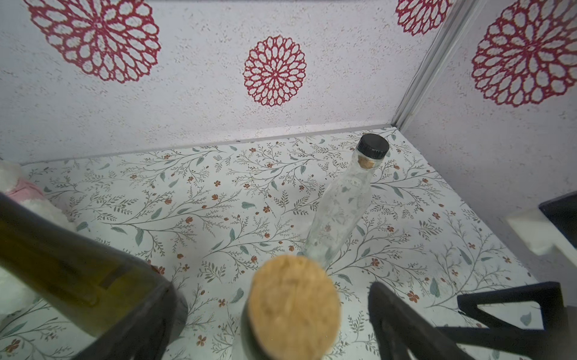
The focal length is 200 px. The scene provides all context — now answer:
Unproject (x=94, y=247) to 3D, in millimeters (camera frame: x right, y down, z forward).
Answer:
(-154, 56, 172)

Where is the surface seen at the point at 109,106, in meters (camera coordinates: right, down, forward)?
(-0.398, -0.163, 0.486)

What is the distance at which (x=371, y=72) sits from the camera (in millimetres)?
589

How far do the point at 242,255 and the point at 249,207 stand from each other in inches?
4.14

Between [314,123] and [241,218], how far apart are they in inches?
15.57

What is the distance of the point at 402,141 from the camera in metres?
0.645

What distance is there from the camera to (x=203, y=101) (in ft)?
1.750

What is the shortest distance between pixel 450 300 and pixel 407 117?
0.526m

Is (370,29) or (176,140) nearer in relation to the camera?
(370,29)

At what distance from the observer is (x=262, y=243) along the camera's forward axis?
412 mm

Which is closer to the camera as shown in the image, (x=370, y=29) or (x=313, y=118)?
(x=370, y=29)

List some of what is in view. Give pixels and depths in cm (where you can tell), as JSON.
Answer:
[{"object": "black-capped clear bottle", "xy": [340, 212]}, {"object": "green wine bottle", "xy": [77, 265], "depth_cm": 15.7}, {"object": "bench", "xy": [218, 202], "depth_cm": 46.8}]

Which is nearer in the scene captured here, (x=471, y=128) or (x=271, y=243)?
(x=271, y=243)

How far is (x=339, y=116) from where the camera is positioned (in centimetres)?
67.1

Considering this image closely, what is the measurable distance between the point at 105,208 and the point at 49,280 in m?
0.367

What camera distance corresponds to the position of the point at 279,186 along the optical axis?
504 millimetres

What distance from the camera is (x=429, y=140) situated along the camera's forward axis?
0.620 m

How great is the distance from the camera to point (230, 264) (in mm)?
383
